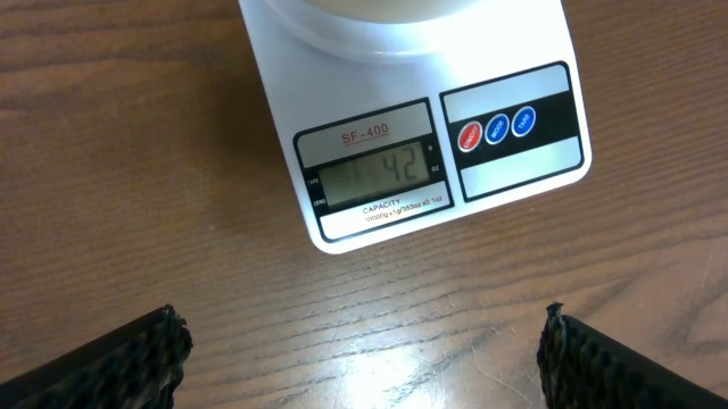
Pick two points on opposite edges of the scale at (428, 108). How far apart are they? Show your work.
Actual size ≈ 14.8 cm
Edge pixels: (277, 130), (572, 49)
Size in the image = √((572 − 277)² + (130 − 49)²) = 306 px
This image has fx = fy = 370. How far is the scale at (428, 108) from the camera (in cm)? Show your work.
Distance = focal length × actual size ÷ size in the image = 370 × 14.8 ÷ 306 = 17.9 cm
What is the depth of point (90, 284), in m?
0.183
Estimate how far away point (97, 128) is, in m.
0.182
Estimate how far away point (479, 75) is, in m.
0.178
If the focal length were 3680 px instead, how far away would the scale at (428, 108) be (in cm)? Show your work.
Distance = focal length × actual size ÷ size in the image = 3680 × 14.8 ÷ 306 = 178.0 cm
